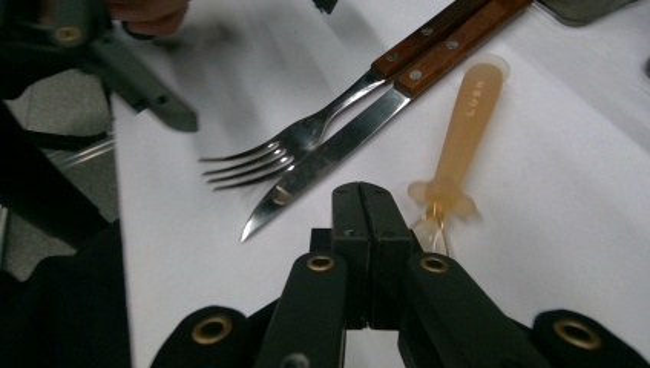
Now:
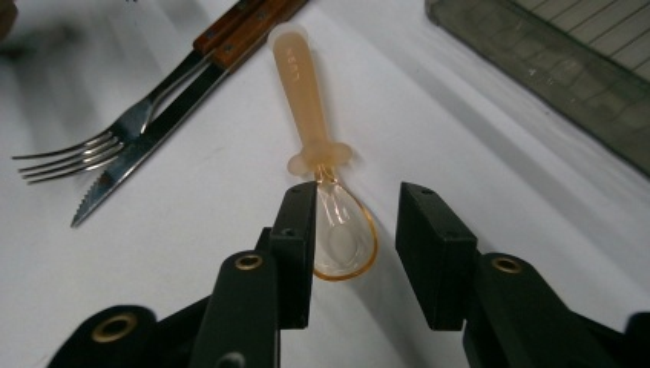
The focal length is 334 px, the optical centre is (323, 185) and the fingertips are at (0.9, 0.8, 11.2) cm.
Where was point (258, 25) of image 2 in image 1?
[449, 55]
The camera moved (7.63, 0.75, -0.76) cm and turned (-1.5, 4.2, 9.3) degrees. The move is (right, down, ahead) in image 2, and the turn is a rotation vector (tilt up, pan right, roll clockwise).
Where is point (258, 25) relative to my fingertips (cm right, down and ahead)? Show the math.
Same point in image 1: (449, 55)
Lens distortion: small
Corrected for the turn = (449, 55) rotated by (1.5, -4.2, -9.3) degrees = (400, 31)
Parallax in x = 400 − 258 = 142 px
Pixels from centre = 400 − 323 = 77 px
Depth = (focal length × move right − pixels from centre × move ahead) / parallax = (334 × 7.63 − 77 × (-0.76)) / 142 = (2548.42 − (-58.52)) / 142 = 2606.94 / 142 = 18.4 cm
Right of the camera = (x − centre x) × depth / focal length = (258 − 323) × 18.4 / 334 = -3.6 cm
Down from the camera = (y − centre y) × depth / focal length = (25 − 185) × 18.4 / 334 = -8.8 cm
From the fingertips = (right, down, depth) − fingertips = (-3.6, -8.8, 18.4) − (0.9, 0.8, 11.2) = (-4.5, -9.6, 7.2) cm
If I closed now, would that point be between the fingertips? no
